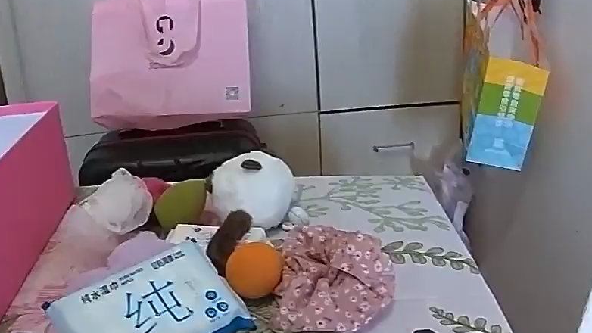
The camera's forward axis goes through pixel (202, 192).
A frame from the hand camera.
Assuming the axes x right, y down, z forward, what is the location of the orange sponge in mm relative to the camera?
(27, 41, 404)
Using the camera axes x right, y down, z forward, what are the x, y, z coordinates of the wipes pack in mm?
(-34, 65, 374)
